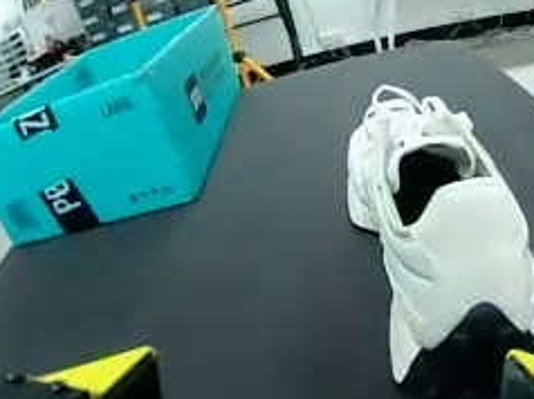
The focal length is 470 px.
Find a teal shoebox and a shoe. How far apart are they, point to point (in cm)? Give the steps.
Teal shoebox: at (113, 142), depth ≈ 46.4 cm
Shoe: at (431, 209), depth ≈ 20.4 cm
Gap in the image plane ≈ 27.8 cm
Depth gap = 46.4 - 20.4 = 26.0 cm
Straight-line distance = sqrt(gap in the image plane^2 + depth gap^2) = sqrt(27.8^2 + 26.0^2) = 38.1 cm
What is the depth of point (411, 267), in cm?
21.8
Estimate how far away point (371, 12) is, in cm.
314.4
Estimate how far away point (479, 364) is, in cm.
21.2
